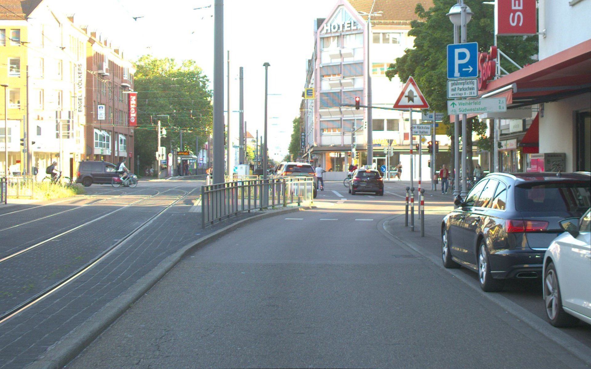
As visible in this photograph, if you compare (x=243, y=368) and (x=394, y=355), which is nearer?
(x=243, y=368)

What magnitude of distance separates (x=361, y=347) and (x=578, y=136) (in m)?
17.2

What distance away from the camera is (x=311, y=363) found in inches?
326

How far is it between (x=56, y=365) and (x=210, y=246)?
39.6ft

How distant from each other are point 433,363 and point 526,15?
20.1 metres

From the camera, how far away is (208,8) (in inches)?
1185

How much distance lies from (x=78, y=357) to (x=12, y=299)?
354cm

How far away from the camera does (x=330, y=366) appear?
8.20 meters

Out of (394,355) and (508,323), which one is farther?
(508,323)

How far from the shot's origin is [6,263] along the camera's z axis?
620 inches

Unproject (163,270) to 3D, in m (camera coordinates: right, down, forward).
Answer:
(-1.80, 1.24, 14.63)

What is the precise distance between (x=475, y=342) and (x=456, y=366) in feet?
4.04

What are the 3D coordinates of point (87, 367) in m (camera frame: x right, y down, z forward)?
(-1.57, 1.42, 8.05)

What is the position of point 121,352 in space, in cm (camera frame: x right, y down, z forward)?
(-142, 142, 873)

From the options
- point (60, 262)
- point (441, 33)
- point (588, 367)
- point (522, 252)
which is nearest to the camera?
point (588, 367)

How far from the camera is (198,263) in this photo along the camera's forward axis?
53.8 ft

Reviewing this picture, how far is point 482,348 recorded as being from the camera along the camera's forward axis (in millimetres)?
9088

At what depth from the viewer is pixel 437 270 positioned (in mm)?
15820

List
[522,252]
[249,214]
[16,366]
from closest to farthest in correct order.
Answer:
[16,366], [522,252], [249,214]

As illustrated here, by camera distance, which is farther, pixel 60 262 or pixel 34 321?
pixel 60 262

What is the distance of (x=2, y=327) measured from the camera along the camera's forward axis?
980 centimetres

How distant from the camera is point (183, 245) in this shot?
18.6m

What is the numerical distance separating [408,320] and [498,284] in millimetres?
2174
